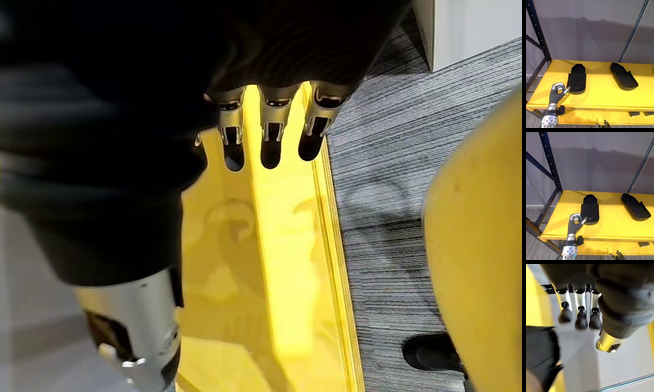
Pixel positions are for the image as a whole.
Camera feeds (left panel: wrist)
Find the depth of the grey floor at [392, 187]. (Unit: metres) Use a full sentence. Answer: The camera is separated from the grey floor at [392, 187] by 0.540 m.
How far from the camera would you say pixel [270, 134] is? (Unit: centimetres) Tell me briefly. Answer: The camera is separated from pixel [270, 134] by 14.6 cm.
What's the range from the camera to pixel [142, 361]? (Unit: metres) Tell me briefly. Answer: Pixel [142, 361] appears at a camera distance of 0.068 m.
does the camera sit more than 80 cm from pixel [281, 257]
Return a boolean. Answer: False
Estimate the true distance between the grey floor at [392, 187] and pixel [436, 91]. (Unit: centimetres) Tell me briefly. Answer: Straight-line distance, the grey floor at [392, 187] to pixel [436, 91]: 20.4 cm.
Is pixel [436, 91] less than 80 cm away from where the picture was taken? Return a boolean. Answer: True
